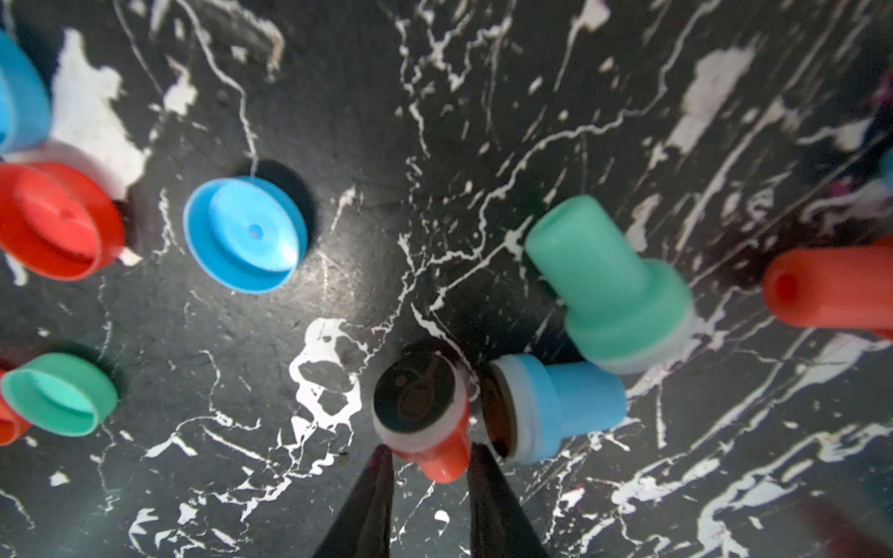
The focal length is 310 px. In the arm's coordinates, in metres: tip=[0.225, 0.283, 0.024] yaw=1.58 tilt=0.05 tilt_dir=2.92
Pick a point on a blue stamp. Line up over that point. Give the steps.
Blue stamp: at (556, 406)
Spot straight below the gripper: (435, 460)
Offset right in the image: about 0.030 m
Offset up in the image: about 0.027 m
Image right, in the arm's axes = (cos(yaw), sin(yaw)) = (cos(1.58), sin(1.58)) = (-0.009, 1.000)
Image up, in the arm's axes = (-sin(yaw), cos(yaw)) = (-1.000, -0.009)
Move = offset right * image right + offset up * image up = 0.030 * (-0.009, 1.000) + 0.027 * (-1.000, -0.009) = (-0.027, 0.030) m
New position = tip + move = (0.225, 0.283) + (-0.027, 0.030) = (0.198, 0.313) m
Length of the move = sqrt((-0.027)^2 + 0.030^2) = 0.040 m
Lined up before the move (within 0.02 m)? 0.040 >= 0.02, so no
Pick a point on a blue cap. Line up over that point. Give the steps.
Blue cap: at (247, 234)
Spot straight below the gripper: (435, 460)
Offset right in the image: about -0.048 m
Offset up in the image: about 0.063 m
Image right, in the arm's axes = (cos(yaw), sin(yaw)) = (cos(1.58), sin(1.58)) = (-0.009, 1.000)
Image up, in the arm's axes = (-sin(yaw), cos(yaw)) = (-1.000, -0.009)
Move = offset right * image right + offset up * image up = -0.048 * (-0.009, 1.000) + 0.063 * (-1.000, -0.009) = (-0.063, -0.049) m
New position = tip + move = (0.225, 0.283) + (-0.063, -0.049) = (0.162, 0.234) m
Length of the move = sqrt((-0.063)^2 + (-0.049)^2) = 0.080 m
Lined up before the move (within 0.02 m)? 0.080 >= 0.02, so no
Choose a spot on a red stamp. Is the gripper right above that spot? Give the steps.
Red stamp: at (420, 420)
Spot straight below the gripper: (435, 460)
Offset right in the image: about -0.005 m
Offset up in the image: about 0.024 m
Image right, in the arm's axes = (cos(yaw), sin(yaw)) = (cos(1.58), sin(1.58)) = (-0.009, 1.000)
Image up, in the arm's axes = (-sin(yaw), cos(yaw)) = (-1.000, -0.009)
Move = offset right * image right + offset up * image up = -0.005 * (-0.009, 1.000) + 0.024 * (-1.000, -0.009) = (-0.024, -0.005) m
New position = tip + move = (0.225, 0.283) + (-0.024, -0.005) = (0.201, 0.278) m
Length of the move = sqrt((-0.024)^2 + (-0.005)^2) = 0.025 m
Lined up (within 0.02 m)? 0.025 >= 0.02, so no
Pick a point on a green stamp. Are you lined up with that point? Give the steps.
Green stamp: at (608, 285)
Spot straight below the gripper: (435, 460)
Offset right in the image: about 0.037 m
Offset up in the image: about 0.058 m
Image right, in the arm's axes = (cos(yaw), sin(yaw)) = (cos(1.58), sin(1.58)) = (-0.009, 1.000)
Image up, in the arm's axes = (-sin(yaw), cos(yaw)) = (-1.000, -0.009)
Move = offset right * image right + offset up * image up = 0.037 * (-0.009, 1.000) + 0.058 * (-1.000, -0.009) = (-0.058, 0.036) m
New position = tip + move = (0.225, 0.283) + (-0.058, 0.036) = (0.167, 0.319) m
Length of the move = sqrt((-0.058)^2 + 0.036^2) = 0.068 m
Lined up (within 0.02 m)? 0.068 >= 0.02, so no
